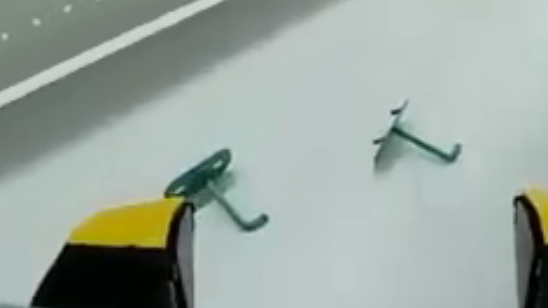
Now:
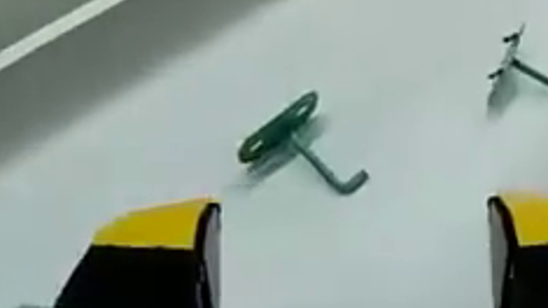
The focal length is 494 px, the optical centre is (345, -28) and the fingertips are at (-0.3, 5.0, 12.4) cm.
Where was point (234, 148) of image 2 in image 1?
[162, 189]
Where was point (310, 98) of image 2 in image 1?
[224, 155]
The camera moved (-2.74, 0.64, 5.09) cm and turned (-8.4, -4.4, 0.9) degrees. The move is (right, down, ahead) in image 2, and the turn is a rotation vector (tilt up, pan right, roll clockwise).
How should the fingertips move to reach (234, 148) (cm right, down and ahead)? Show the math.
Match in image 1: (162, 189)
Lens distortion: too large to triangulate
Depth ≈ 20.6 cm
Right of the camera ≈ -4.9 cm
Down from the camera ≈ 7.8 cm
Offset = (right, down, depth) − fingertips = (-4.9, 7.8, 20.6) − (-0.3, 5.0, 12.4) = (-4.6, 2.8, 8.2) cm
Between the fingers? no
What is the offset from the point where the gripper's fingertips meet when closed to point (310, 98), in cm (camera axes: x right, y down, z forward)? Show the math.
Match in image 1: (224, 155)
Lens distortion: too large to triangulate
Depth ≈ 20.5 cm
Right of the camera ≈ -1.5 cm
Down from the camera ≈ 5.4 cm
Offset = (right, down, depth) − fingertips = (-1.5, 5.4, 20.5) − (-0.3, 5.0, 12.4) = (-1.2, 0.4, 8.1) cm
Between the fingers? no
